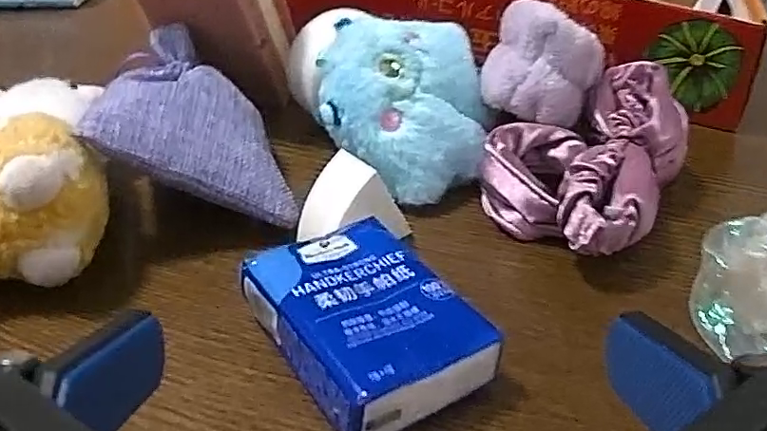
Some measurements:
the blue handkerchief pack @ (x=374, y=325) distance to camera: 7.9 in
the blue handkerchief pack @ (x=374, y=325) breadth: 2.1 in
